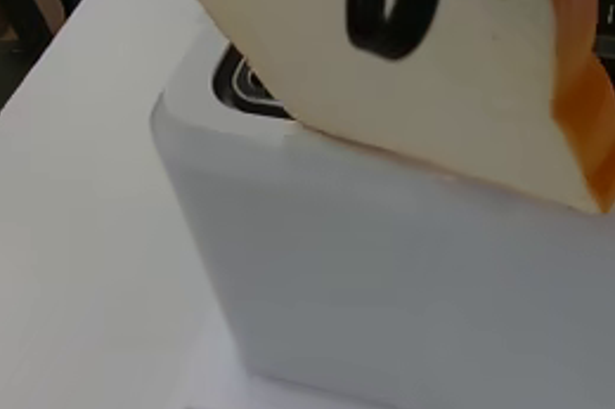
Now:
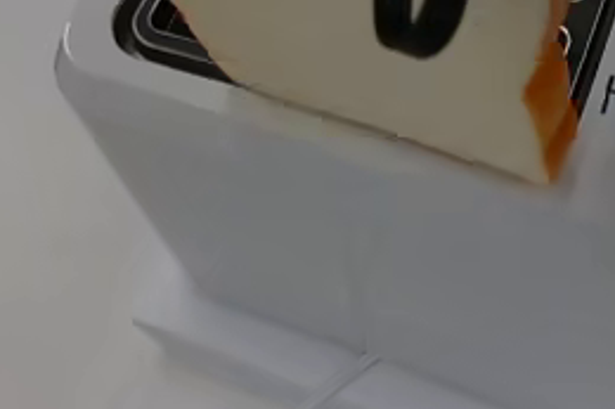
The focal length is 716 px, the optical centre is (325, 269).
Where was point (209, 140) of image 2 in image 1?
[314, 182]
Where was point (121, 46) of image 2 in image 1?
[220, 98]
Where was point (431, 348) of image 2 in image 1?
[519, 402]
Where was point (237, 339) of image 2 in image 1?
out of view
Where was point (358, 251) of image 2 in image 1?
[459, 290]
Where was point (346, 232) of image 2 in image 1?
[450, 269]
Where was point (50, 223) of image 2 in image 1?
[82, 324]
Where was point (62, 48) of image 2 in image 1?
[162, 101]
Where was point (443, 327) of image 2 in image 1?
[539, 372]
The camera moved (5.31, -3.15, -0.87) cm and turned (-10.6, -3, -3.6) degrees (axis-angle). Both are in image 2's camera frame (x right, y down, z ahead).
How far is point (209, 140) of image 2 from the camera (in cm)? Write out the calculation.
In image 1: (314, 182)
Lens distortion: small
Corrected for the turn = (314, 182) rotated by (10.6, 3, 3.6) degrees = (362, 43)
Parallax in x = 362 - 209 = 153 px
Pixels from centre = 362 - 325 = 37 px
Depth = (focal length * move right - pixels from centre * move ahead) / parallax = (716 * 5.31 - 37 * (-0.87)) / 153 = (3801.96 - (-32.19)) / 153 = 3834.15 / 153 = 25.1 cm
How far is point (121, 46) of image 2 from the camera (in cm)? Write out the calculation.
In image 1: (220, 98)
Lens distortion: small
Corrected for the turn = (220, 98) rotated by (10.6, 3, 3.6) degrees = (268, -54)
Parallax in x = 268 - 121 = 147 px
Pixels from centre = 268 - 325 = -57 px
Depth = (focal length * move right - pixels from centre * move ahead) / parallax = (716 * 5.31 - (-57) * (-0.87)) / 147 = (3801.96 - 49.59) / 147 = 3752.37 / 147 = 25.5 cm
